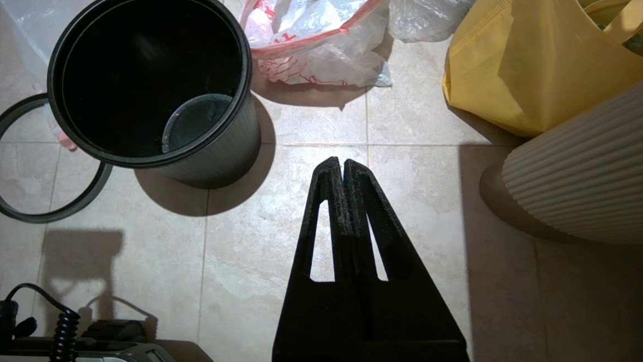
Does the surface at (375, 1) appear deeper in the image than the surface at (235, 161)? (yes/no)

no

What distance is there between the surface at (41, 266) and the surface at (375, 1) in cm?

74.6

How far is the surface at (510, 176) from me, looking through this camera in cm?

57.1

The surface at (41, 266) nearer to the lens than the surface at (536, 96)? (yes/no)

no

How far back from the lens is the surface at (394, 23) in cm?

73.7

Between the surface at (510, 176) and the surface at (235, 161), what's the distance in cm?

44.8

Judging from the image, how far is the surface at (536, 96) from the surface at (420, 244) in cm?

31.1

